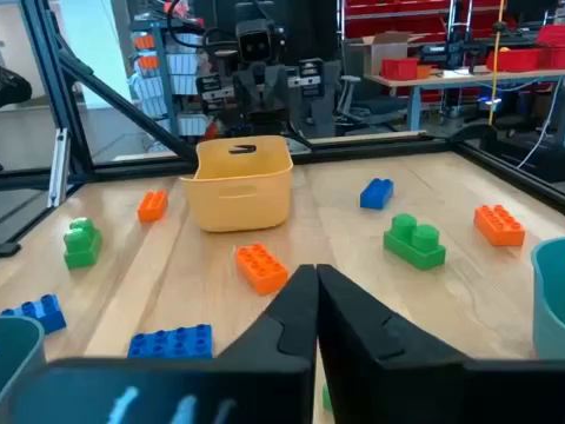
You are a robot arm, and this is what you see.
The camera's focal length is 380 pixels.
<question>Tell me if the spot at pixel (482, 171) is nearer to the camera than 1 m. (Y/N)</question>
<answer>Y.</answer>
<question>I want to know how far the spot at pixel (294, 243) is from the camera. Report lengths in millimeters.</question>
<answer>457 mm.</answer>
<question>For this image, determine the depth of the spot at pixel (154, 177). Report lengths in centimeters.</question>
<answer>71.4 cm.</answer>
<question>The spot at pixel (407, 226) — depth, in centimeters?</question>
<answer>41.0 cm.</answer>
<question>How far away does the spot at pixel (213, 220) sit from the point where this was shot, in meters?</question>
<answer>0.475 m.</answer>
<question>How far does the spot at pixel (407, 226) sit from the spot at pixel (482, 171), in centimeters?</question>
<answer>30.3 cm.</answer>
